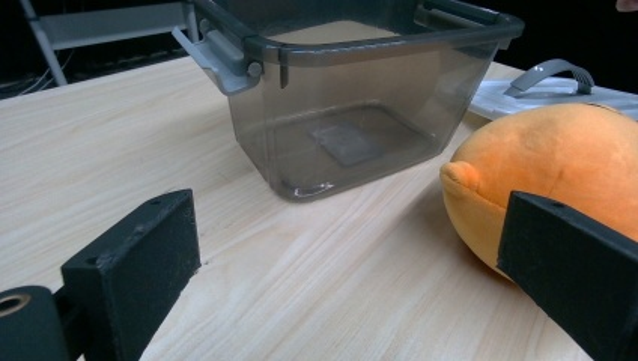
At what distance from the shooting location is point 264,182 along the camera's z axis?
28.2 centimetres

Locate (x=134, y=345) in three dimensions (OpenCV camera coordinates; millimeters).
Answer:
(-36, 32, 63)

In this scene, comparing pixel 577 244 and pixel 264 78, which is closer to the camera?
pixel 577 244

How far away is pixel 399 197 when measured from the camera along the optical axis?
0.28 m

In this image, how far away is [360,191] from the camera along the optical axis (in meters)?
0.28

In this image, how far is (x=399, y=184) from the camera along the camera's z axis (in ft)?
0.96

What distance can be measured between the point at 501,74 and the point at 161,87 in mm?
517

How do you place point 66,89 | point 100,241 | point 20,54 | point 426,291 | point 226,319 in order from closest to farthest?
point 100,241 → point 226,319 → point 426,291 → point 66,89 → point 20,54

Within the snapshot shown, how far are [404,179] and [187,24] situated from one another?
2030 mm

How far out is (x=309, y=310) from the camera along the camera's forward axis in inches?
7.66

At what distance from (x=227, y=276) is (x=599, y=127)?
0.760 feet

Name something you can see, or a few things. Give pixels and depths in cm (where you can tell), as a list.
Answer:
- white lid (510, 97): 36.7 cm
- orange plush toy (555, 164): 16.5 cm
- grey handle (545, 74): 34.5 cm
- clear grey plastic bin (354, 97)

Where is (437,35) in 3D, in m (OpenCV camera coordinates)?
(0.078, -0.094, 0.210)

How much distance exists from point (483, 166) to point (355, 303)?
0.11m

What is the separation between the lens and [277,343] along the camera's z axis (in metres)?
0.18

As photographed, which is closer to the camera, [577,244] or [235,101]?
[577,244]

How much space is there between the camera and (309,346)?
179 millimetres

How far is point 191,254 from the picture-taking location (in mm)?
87
